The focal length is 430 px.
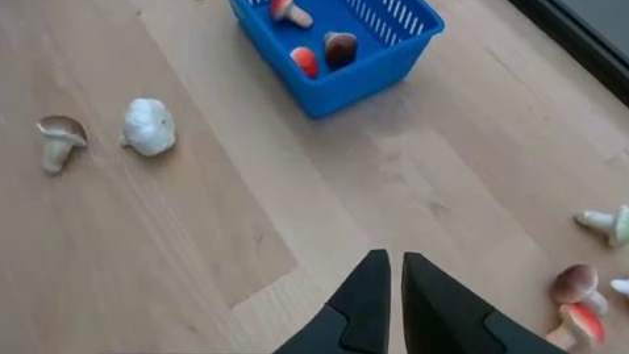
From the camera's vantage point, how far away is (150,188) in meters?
0.292

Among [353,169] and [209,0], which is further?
[209,0]

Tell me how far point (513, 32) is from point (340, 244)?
0.843 ft

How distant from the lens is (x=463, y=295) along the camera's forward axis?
76 mm

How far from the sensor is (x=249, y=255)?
0.268m

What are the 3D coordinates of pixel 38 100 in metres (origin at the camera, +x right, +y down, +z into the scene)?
(-0.195, -0.054, 0.327)

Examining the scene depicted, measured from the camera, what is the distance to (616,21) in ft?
5.264

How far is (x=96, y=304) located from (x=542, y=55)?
1.258 feet

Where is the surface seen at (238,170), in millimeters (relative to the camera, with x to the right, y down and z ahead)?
(-51, -4, 298)

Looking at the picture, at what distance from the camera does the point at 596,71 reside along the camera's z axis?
343 mm

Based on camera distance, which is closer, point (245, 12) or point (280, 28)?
point (245, 12)

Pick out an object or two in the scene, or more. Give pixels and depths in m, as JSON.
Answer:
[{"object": "garlic bulb", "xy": [149, 123], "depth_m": 0.284}]

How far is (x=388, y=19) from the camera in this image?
0.337 metres

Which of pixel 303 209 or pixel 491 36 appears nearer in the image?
pixel 303 209

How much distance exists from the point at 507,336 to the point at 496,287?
218mm

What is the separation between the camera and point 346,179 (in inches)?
11.62

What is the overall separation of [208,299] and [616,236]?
264 mm

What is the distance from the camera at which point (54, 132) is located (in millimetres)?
290
